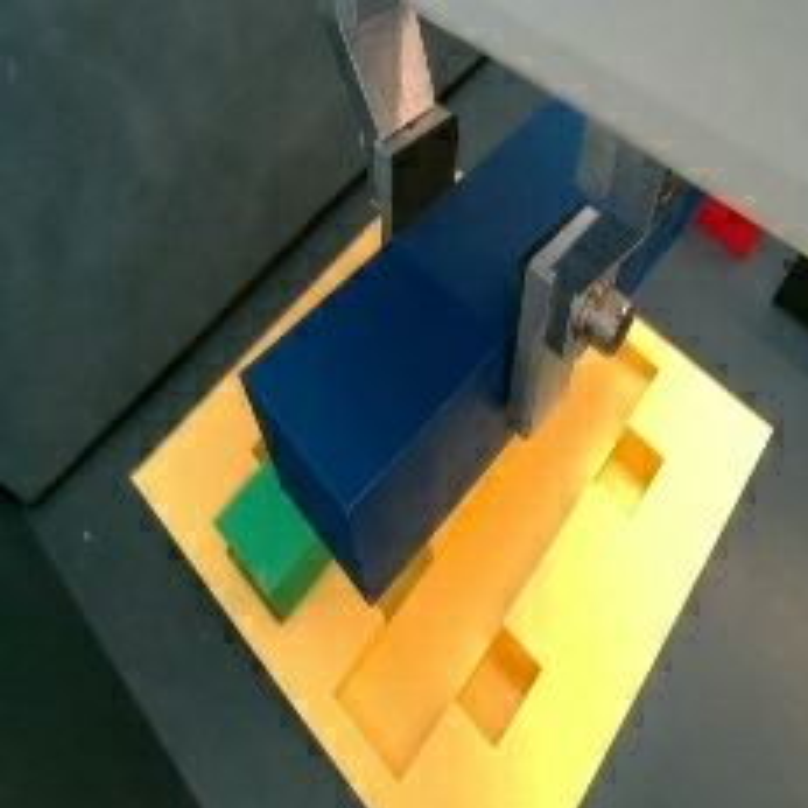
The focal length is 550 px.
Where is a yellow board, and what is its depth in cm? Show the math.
Position in the image: (473, 711)
Opposite edges: (290, 698), (716, 385)
Span in pixels = √((716 - 290)² + (698 - 385)²) = 529 px
Real span ≈ 24.0 cm
Depth = focal length · real span / span in pixels = 550 · 24.0 / 529 = 25.0 cm
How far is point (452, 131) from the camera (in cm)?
13.5
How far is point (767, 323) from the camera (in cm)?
36.7
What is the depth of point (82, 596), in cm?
30.5
